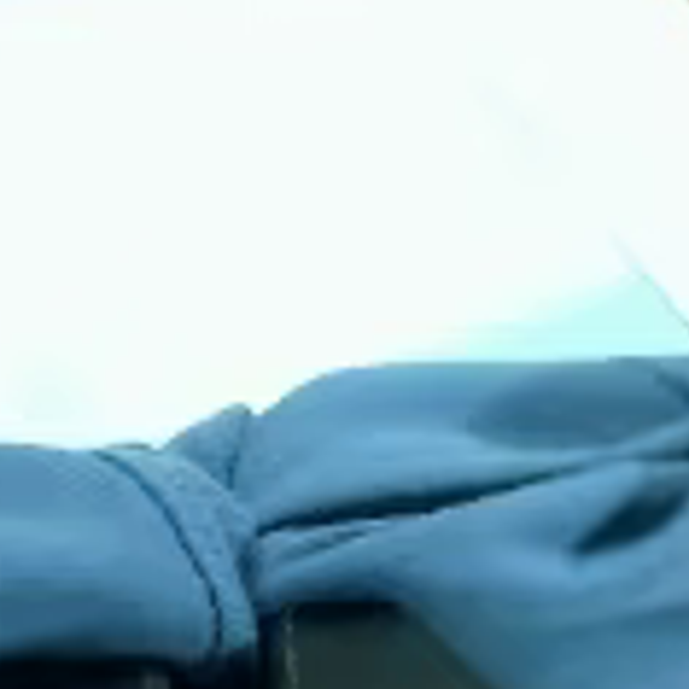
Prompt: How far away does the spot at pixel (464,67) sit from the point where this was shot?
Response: I'd say 107.8 centimetres.

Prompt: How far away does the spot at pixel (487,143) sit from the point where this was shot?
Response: I'd say 103.4 centimetres.

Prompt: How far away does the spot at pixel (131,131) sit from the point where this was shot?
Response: I'd say 87.9 centimetres.

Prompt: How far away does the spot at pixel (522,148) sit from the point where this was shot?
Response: I'd say 105.0 centimetres.

